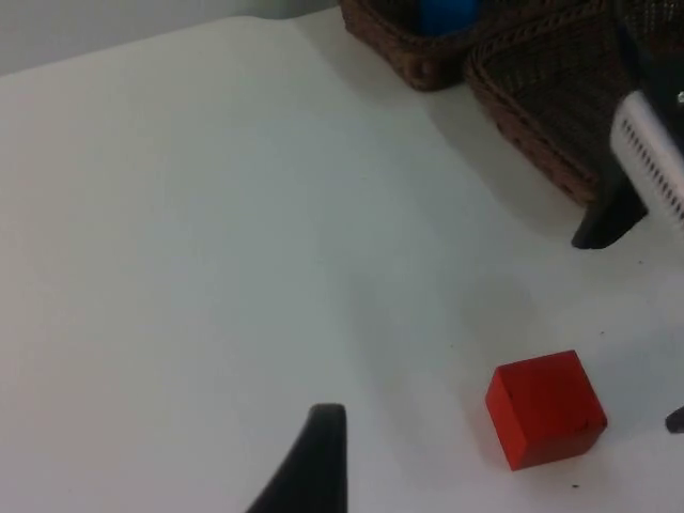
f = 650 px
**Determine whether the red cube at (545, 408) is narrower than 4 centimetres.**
nope

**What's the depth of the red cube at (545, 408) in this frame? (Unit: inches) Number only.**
14.8

